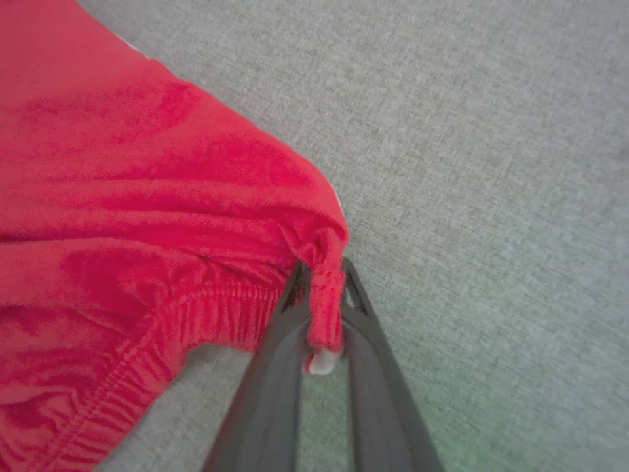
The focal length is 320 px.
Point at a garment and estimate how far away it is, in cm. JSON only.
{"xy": [109, 215], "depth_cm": 11.0}
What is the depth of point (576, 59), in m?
0.12
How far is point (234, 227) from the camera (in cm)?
10.7
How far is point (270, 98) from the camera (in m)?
0.13
